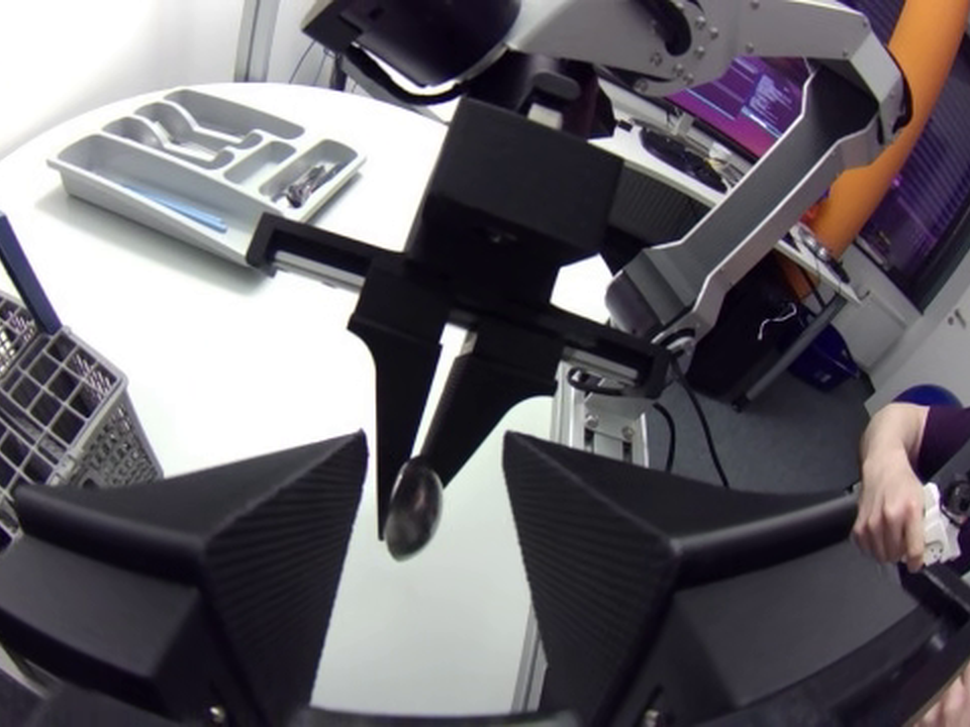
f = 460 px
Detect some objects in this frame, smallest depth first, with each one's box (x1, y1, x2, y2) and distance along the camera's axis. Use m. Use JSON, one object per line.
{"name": "grey cutlery tray", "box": [48, 89, 366, 265], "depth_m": 0.453}
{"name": "black keyboard", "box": [639, 127, 728, 192], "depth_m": 1.270}
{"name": "computer monitor", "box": [663, 57, 808, 162], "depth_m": 1.286}

